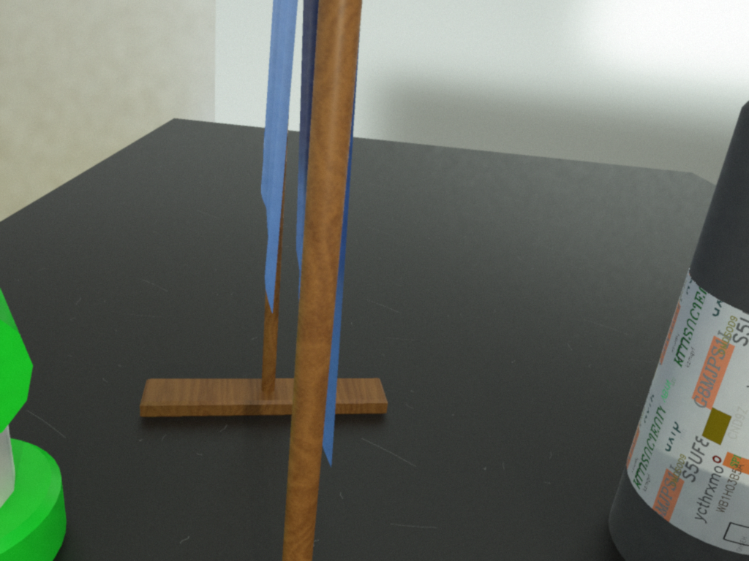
pixel <657, 425> camera depth ... 0.320m
pixel <704, 230> camera depth ... 0.299m
pixel <738, 552> camera depth ... 0.302m
pixel <740, 483> camera depth ... 0.290m
